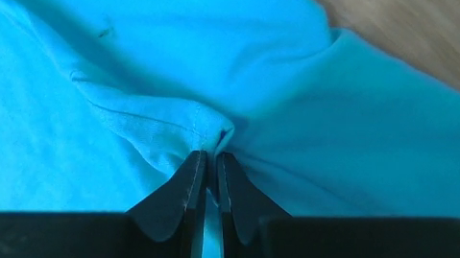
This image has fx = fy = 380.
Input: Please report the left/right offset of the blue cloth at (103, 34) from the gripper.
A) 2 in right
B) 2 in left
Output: B) 2 in left
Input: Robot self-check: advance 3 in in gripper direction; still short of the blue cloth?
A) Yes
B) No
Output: B) No
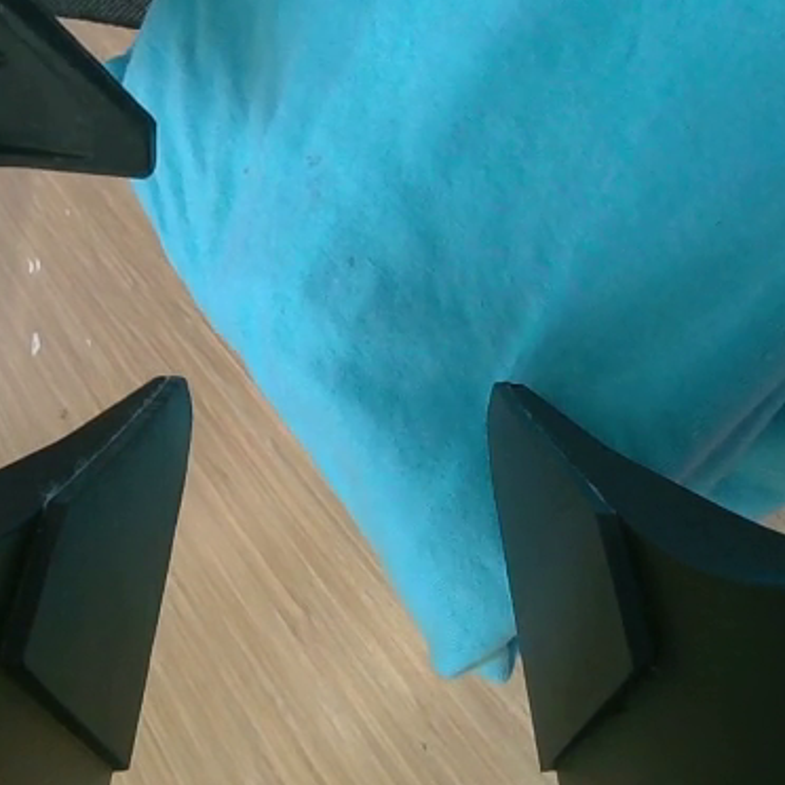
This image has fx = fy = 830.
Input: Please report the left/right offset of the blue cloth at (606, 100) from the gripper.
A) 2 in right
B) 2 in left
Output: A) 2 in right
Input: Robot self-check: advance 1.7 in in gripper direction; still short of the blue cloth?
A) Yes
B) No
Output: B) No
